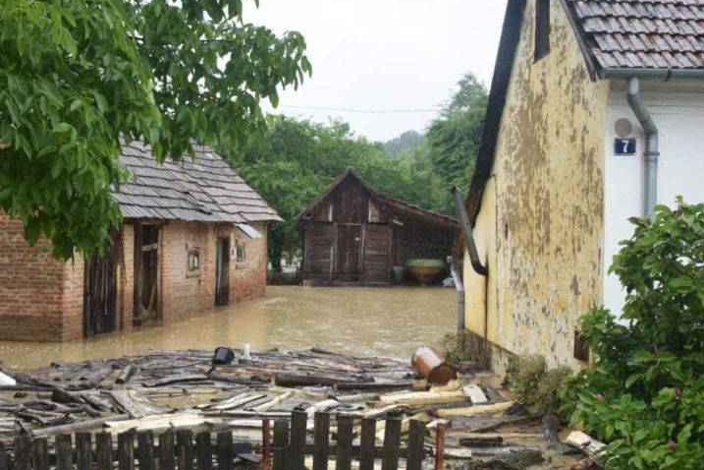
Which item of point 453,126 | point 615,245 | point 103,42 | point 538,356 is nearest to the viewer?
point 103,42

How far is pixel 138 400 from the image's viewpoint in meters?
11.3

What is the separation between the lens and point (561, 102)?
37.2 ft

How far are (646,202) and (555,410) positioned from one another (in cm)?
258

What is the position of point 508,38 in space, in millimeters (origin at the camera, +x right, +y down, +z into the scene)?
(2297, -2892, 13888)

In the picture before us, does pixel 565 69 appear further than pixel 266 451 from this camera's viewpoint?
Yes

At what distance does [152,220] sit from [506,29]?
398 inches

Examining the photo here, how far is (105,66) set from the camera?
19.1 ft

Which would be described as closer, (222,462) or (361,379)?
(222,462)

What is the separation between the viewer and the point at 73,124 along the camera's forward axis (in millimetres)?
5237

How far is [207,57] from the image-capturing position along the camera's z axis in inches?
306

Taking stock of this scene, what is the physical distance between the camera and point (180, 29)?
303 inches

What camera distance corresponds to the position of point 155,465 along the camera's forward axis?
7.84 m

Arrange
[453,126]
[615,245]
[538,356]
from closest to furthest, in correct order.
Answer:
[615,245], [538,356], [453,126]

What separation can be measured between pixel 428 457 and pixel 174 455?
3.11 meters

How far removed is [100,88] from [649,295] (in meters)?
4.39

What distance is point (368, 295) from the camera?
111ft

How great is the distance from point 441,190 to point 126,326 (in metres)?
26.7

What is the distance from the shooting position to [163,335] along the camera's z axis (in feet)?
65.0

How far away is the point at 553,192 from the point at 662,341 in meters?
4.51

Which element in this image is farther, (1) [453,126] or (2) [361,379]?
(1) [453,126]

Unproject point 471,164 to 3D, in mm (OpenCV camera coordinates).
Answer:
(5193, -3052, 40787)

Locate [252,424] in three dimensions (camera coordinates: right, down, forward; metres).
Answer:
(-1.09, 2.08, 10.14)
